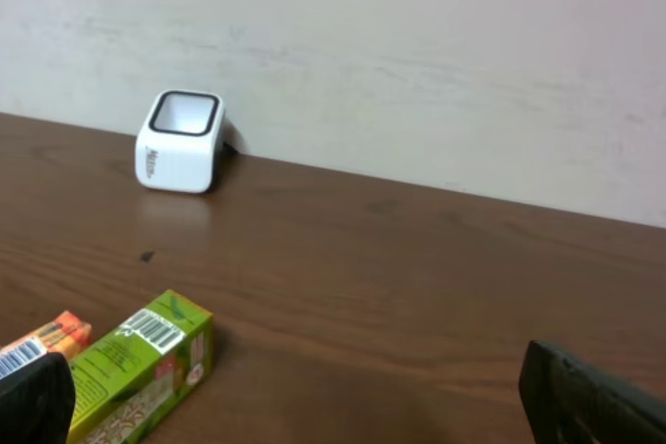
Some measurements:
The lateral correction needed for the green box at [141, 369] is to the left.
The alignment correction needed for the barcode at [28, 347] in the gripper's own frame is 14 cm left and 8 cm down.
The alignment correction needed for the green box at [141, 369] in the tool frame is 7 cm left and 9 cm down.
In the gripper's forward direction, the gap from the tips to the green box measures 10 cm.
